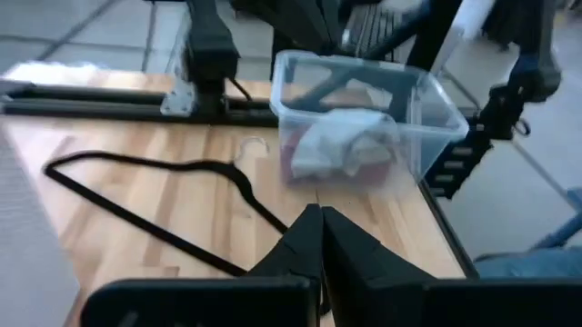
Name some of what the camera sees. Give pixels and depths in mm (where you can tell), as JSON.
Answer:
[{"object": "white cloth", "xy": [341, 136], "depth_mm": 378}, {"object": "thin black wire hanger", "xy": [145, 223]}]

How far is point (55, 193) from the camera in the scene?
1.298ft

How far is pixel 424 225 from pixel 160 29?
10.090ft

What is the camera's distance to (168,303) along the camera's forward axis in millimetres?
36

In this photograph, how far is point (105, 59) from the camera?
2.220 m

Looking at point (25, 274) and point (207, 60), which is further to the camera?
point (207, 60)

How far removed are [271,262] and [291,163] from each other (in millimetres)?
354

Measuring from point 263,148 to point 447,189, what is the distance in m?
0.556

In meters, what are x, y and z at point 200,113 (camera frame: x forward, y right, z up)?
(0.536, -0.169, 0.095)

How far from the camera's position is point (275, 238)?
0.397 m

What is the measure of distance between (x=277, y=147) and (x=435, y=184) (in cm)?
49.0

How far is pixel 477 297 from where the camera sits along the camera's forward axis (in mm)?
35

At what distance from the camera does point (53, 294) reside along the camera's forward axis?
0.255 m

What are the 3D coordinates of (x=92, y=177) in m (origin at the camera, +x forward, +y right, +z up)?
(0.425, -0.293, -0.017)

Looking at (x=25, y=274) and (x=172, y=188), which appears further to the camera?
(x=172, y=188)

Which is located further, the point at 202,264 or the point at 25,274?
the point at 202,264

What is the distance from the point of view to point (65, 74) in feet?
1.955

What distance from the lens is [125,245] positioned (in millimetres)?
357
